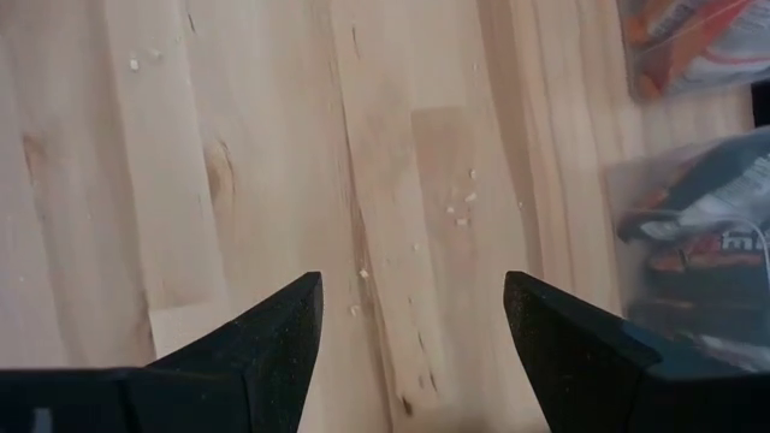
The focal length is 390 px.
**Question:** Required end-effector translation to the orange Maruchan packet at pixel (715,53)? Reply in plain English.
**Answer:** Along the gripper's own axes, the orange Maruchan packet at pixel (715,53) is offset from the fingertips by 8.6in right, 2.7in up and 7.7in forward.

